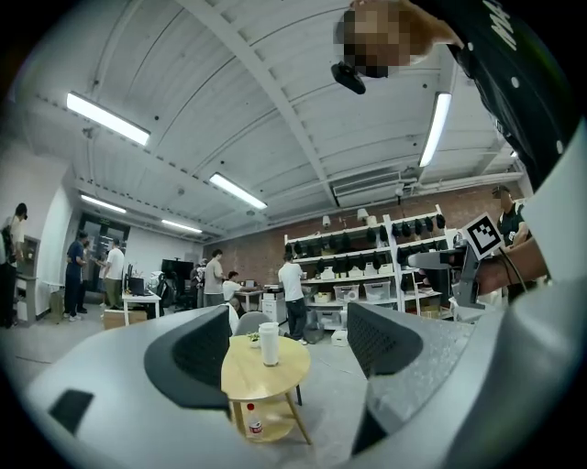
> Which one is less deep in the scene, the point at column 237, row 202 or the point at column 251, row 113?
The point at column 251, row 113.
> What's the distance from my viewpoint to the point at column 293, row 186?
2.87 m.
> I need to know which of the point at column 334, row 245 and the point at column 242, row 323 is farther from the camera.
The point at column 334, row 245.
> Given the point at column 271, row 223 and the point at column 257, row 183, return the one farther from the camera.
The point at column 271, row 223.
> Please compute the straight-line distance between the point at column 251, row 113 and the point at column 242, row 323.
2.30 m.
